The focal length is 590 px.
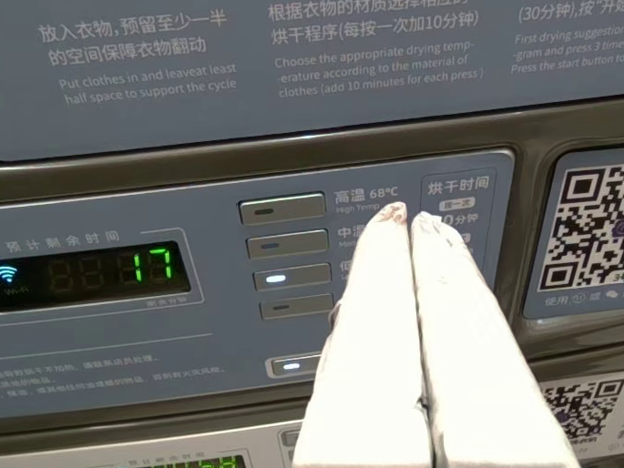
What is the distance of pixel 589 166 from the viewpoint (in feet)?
0.792

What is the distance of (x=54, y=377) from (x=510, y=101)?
24.0 centimetres

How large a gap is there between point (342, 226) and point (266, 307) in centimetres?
5.6

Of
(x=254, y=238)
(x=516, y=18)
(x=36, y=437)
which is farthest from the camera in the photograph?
(x=36, y=437)

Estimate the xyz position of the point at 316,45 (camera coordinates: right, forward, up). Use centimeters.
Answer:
(0.2, 20.1, 6.2)

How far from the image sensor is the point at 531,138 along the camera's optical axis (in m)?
0.230

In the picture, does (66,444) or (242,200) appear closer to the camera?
(242,200)

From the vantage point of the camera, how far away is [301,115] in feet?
0.706

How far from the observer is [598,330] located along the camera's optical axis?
0.310m

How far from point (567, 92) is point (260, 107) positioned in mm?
113

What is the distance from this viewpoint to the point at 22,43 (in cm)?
19.5

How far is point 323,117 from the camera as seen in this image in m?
0.216

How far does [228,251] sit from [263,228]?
1.9cm

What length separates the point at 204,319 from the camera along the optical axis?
0.894 ft

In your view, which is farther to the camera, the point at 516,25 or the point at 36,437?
the point at 36,437

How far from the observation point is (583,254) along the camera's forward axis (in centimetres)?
27.3

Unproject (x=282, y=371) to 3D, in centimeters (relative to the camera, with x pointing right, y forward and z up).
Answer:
(-1.4, 30.1, -7.0)
